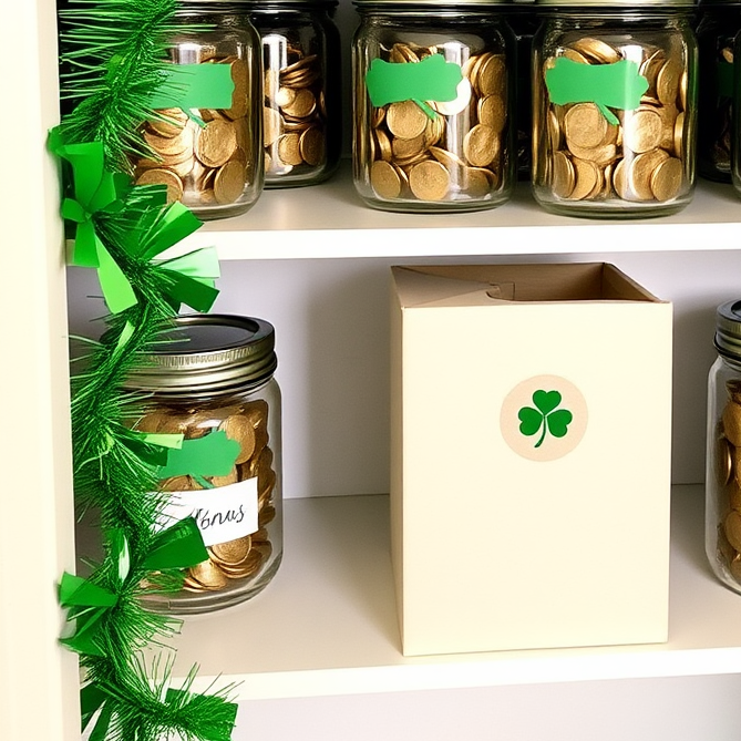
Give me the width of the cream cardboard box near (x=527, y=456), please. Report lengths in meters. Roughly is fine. About 0.13 m.
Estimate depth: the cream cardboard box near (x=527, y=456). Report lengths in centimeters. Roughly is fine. About 102 cm.
